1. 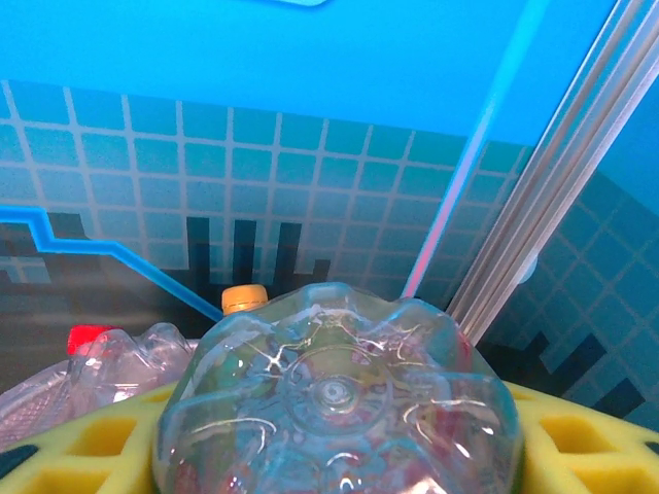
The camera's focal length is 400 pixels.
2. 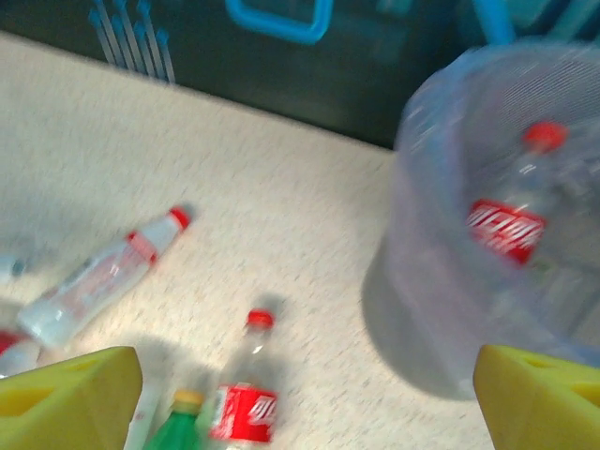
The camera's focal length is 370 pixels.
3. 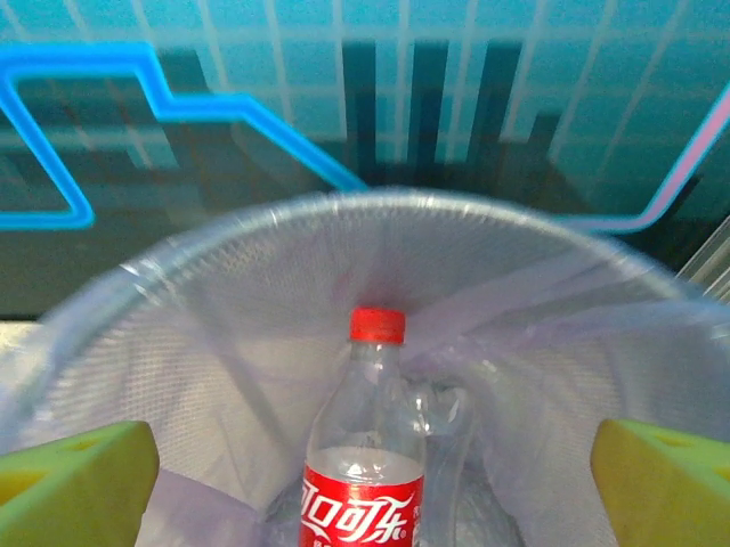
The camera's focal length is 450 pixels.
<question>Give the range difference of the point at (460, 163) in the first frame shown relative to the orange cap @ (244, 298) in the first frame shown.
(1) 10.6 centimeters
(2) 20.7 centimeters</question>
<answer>(1)</answer>
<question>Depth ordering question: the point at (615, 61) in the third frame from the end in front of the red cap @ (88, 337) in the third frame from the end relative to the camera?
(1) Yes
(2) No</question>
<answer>(2)</answer>
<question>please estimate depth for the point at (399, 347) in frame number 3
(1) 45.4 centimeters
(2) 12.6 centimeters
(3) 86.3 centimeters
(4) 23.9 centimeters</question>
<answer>(4)</answer>
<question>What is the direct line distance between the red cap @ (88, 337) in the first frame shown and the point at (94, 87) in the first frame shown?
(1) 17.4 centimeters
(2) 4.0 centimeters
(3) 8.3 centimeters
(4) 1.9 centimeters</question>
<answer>(1)</answer>
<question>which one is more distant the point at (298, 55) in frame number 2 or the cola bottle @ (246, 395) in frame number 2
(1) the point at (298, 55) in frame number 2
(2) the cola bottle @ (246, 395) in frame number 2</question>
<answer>(1)</answer>
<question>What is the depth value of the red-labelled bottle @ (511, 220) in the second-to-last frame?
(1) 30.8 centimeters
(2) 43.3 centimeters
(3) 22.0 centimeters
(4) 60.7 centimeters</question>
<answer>(1)</answer>
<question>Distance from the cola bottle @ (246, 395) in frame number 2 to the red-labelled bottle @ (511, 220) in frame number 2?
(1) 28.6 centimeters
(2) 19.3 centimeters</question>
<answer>(1)</answer>
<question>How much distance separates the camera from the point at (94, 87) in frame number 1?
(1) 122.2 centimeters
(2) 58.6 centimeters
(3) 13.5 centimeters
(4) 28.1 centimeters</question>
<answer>(4)</answer>
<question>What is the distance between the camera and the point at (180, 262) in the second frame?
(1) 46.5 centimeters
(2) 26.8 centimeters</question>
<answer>(1)</answer>
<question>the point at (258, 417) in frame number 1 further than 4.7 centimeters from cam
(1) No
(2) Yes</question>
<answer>(2)</answer>
